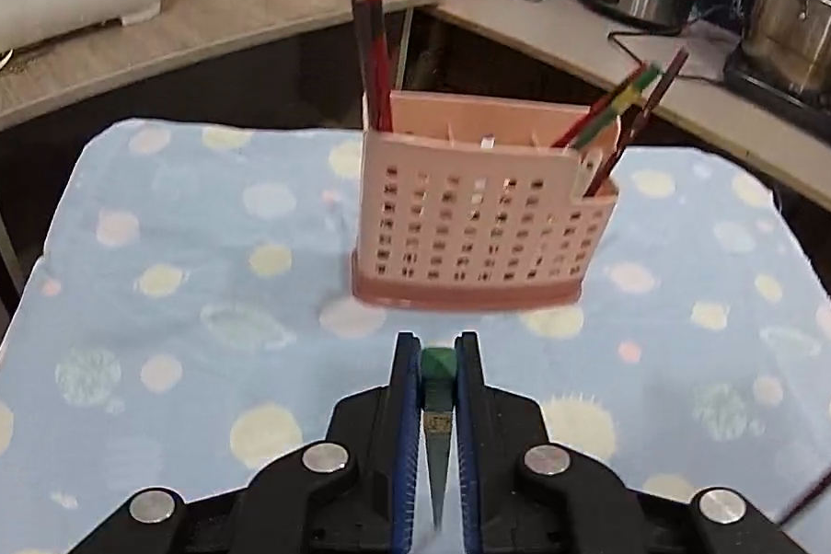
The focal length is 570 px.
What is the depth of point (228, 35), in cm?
66.0
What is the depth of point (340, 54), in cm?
111.5
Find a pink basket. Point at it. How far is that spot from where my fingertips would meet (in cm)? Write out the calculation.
Where the fingertips would meet: at (436, 349), depth: about 13.1 cm
Pink basket: at (474, 215), depth: about 38.2 cm
Ahead = object depth - fingertip depth = 38.2 - 13.1 = 25.1 cm
Right of the fingertips: about 2.5 cm
Down from the fingertips: about -2.5 cm
Straight-line distance = sqrt(ahead^2 + right^2 + down^2) = sqrt(25.1^2 + 2.5^2 + (-2.5)^2) = 25.3 cm
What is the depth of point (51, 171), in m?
0.594
